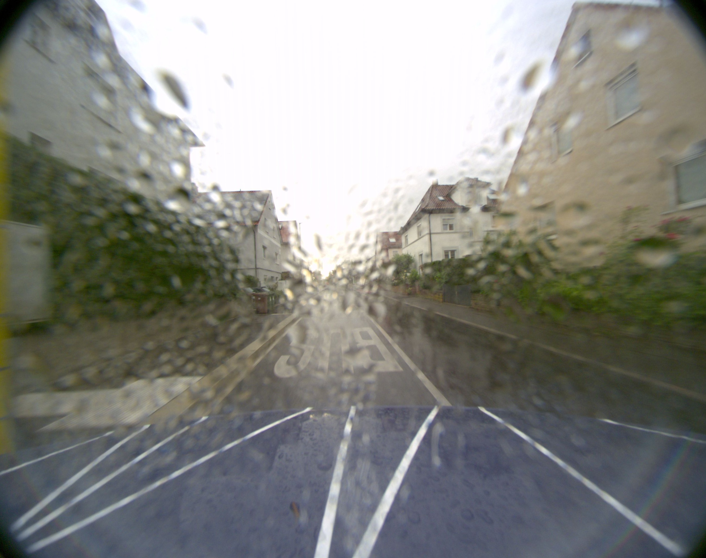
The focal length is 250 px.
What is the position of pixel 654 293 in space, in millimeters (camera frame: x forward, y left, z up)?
(4744, -5741, -227)

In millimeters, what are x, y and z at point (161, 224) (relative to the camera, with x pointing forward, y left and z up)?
(5713, 4449, 1319)

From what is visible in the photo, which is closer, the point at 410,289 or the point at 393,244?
the point at 410,289

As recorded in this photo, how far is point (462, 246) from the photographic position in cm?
2220

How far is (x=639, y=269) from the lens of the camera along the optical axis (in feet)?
16.3

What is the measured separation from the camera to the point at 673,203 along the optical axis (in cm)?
590

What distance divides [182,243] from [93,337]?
287 cm

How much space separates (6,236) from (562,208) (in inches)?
508

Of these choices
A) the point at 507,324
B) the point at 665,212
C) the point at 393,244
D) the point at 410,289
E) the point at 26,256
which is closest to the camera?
the point at 26,256

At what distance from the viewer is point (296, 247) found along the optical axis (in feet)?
124

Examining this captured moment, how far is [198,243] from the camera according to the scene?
7251 millimetres

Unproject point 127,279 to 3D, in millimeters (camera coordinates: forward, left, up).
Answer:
(4754, 4359, 45)

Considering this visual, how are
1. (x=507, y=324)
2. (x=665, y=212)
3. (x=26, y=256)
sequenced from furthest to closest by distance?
(x=507, y=324) → (x=665, y=212) → (x=26, y=256)

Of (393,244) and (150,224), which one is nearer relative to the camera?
(150,224)

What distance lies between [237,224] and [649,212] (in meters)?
22.1

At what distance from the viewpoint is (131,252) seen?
190 inches

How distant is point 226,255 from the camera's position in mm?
9105

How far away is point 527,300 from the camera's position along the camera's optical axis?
7610 millimetres

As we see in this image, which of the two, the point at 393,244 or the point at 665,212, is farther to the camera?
the point at 393,244

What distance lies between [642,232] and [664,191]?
1.00 metres

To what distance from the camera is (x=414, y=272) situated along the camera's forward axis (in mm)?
22468

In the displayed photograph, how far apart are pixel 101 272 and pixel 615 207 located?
1209cm

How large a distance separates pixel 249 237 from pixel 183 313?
14929 millimetres
